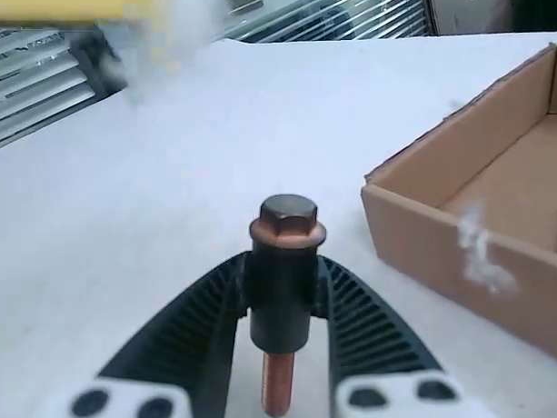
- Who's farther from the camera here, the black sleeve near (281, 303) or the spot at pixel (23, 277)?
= spot at pixel (23, 277)
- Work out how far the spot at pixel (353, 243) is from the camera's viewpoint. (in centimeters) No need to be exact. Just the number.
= 21
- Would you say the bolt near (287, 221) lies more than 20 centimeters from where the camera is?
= no
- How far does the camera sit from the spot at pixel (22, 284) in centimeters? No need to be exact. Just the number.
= 25
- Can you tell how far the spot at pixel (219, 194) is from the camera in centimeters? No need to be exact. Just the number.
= 28
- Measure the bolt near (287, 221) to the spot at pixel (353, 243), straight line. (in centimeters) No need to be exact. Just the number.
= 11
